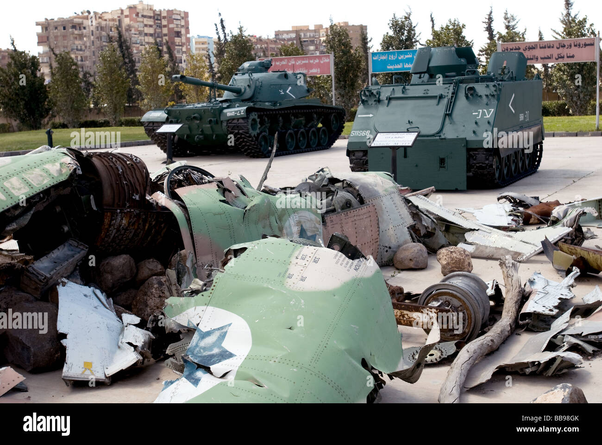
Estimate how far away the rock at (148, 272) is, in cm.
618.8
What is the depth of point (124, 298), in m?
6.043
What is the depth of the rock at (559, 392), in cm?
387.5
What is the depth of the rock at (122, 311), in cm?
571.1
